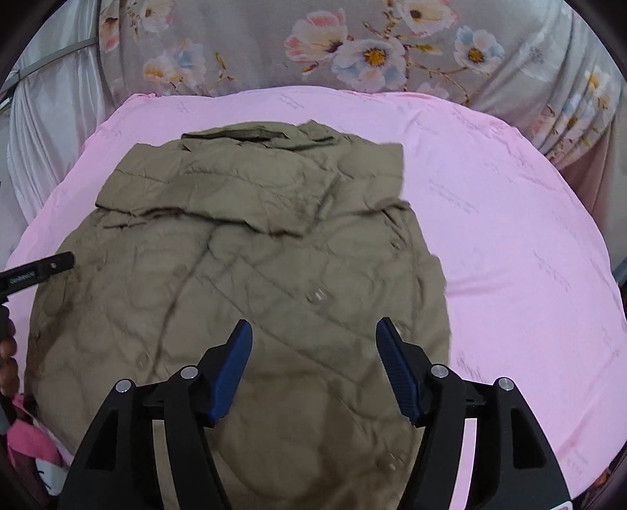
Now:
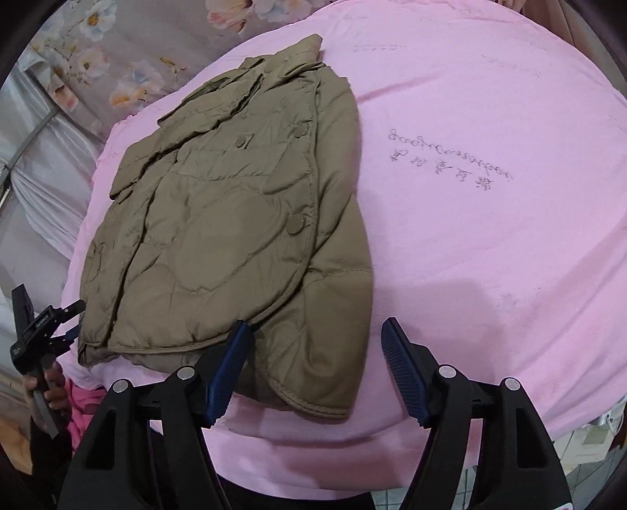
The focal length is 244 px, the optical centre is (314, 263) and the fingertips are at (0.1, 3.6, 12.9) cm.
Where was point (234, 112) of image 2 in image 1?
[307, 231]
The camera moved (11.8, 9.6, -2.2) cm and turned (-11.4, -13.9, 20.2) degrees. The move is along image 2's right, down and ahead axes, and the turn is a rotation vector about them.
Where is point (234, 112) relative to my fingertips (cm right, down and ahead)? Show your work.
In image 1: (307, 231)
Lens distortion: too large to triangulate
Estimated depth ≈ 23.8 cm
Right of the camera ≈ -9.6 cm
Down from the camera ≈ -17.9 cm
From the fingertips = (right, down, depth) - fingertips = (-9.6, -17.9, 23.8) - (0.1, 3.6, 12.9) = (-9.7, -21.5, 10.9) cm
Between the fingers? no
